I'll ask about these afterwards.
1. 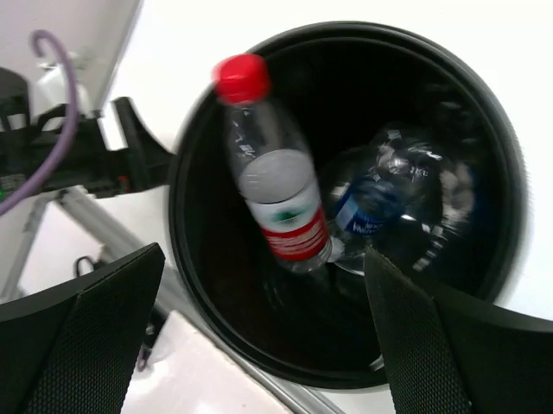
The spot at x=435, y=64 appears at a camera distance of 7.7 inches.
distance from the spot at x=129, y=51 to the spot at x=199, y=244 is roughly 21.8 inches
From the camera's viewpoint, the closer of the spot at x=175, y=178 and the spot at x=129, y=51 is the spot at x=175, y=178.
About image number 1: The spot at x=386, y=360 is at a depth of 4.7 inches.
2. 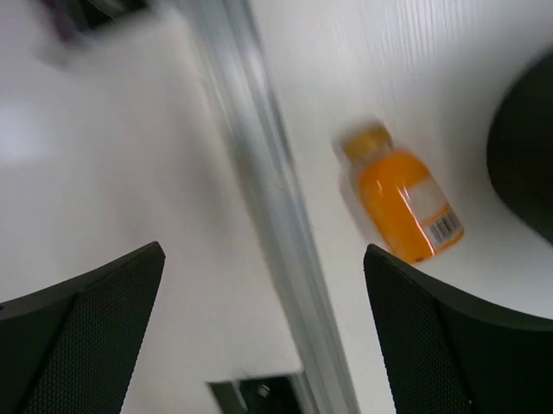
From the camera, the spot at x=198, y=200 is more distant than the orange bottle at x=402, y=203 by 3.2 inches.
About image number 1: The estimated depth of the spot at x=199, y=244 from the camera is 11.0 inches.
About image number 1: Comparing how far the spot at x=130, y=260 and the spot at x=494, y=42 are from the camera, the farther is the spot at x=494, y=42.
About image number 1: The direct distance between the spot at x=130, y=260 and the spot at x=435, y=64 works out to 7.6 inches.
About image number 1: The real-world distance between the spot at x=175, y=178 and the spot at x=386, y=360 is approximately 8.0 inches.
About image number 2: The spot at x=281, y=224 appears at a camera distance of 13.4 inches.
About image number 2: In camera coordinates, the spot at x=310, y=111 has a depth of 11.7 inches.
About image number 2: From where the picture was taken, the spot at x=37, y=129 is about 12.6 inches away.
